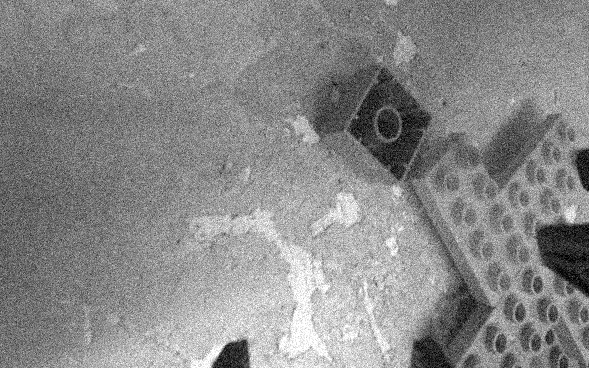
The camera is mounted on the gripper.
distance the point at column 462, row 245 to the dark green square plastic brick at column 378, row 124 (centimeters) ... 6.0
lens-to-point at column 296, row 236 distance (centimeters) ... 18.3
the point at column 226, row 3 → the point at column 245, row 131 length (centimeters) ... 4.5
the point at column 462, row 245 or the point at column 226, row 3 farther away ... point at column 462, row 245
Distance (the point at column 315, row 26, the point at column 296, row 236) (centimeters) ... 7.8
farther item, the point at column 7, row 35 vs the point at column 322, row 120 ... point at column 322, row 120
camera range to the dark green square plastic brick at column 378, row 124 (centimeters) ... 18.2
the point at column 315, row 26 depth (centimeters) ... 18.5
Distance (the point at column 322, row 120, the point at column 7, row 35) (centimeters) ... 10.7
